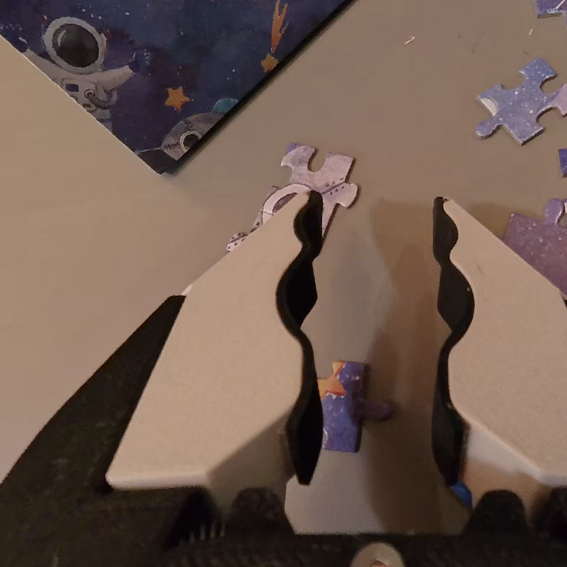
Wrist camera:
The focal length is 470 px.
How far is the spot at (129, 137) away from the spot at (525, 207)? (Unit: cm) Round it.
Roughly 15cm in a straight line.
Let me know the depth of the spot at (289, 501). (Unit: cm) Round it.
About 15cm.
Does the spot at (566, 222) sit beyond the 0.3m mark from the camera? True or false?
False
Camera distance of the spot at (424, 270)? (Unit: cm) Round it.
It's roughly 16cm from the lens.
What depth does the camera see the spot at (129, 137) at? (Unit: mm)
184mm or so.
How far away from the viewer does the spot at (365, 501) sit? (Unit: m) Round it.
Roughly 0.15m from the viewpoint.
